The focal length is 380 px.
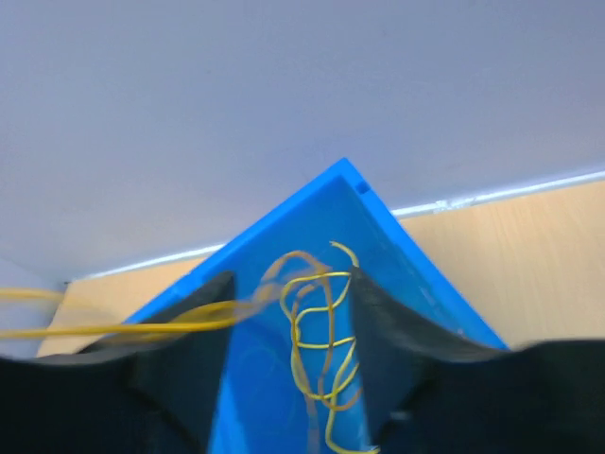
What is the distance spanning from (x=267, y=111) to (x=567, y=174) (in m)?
0.251

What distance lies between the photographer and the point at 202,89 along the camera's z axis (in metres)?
0.272

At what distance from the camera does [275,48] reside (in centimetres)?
24.0

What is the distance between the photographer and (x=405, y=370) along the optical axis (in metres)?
0.065

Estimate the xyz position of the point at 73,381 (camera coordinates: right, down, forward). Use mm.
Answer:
(-29, 19, 46)

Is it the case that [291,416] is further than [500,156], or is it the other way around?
[500,156]

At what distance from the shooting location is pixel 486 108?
263 millimetres

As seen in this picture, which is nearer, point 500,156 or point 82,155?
point 500,156

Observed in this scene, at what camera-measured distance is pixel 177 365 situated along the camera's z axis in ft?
0.264

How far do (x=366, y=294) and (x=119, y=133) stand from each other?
0.956ft

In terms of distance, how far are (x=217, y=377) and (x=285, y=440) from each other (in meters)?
0.170

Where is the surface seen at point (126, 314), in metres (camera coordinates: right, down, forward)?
(-0.235, 0.112, 0.489)

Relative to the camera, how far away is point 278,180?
353 mm

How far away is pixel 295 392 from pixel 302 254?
11.1 cm

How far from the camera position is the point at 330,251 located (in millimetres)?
317

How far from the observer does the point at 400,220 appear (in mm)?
363

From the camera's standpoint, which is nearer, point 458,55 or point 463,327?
point 463,327
